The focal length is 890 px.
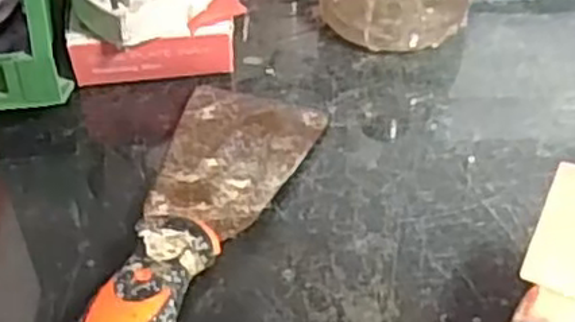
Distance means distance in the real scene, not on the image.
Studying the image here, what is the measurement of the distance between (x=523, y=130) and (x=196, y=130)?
148 mm

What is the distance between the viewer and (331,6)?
17.55 inches

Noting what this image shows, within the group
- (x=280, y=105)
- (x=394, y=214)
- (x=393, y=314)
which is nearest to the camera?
(x=393, y=314)

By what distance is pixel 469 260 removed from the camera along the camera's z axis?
360 millimetres

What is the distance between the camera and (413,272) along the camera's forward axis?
35.6 cm

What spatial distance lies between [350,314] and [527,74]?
0.17m

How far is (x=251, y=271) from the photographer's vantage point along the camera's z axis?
1.172 ft

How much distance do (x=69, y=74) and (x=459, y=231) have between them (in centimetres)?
19.9

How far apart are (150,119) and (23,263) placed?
95 millimetres

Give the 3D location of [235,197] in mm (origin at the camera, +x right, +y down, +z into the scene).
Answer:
(-22, 15, 373)

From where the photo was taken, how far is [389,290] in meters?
0.35

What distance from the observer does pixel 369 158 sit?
0.40m

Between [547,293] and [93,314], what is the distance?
0.503ft

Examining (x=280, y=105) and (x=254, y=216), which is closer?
(x=254, y=216)

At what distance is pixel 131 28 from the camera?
0.40m

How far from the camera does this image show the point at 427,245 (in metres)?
0.37

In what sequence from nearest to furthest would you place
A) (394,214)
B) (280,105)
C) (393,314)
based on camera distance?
(393,314) < (394,214) < (280,105)

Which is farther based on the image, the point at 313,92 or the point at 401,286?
the point at 313,92

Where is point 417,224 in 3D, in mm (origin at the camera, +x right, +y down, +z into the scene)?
(54, 26, 374)

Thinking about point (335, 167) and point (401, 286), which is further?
point (335, 167)

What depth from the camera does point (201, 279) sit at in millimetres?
356

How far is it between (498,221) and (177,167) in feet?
0.45

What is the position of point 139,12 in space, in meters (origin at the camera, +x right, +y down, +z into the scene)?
(-0.067, -0.067, 0.398)
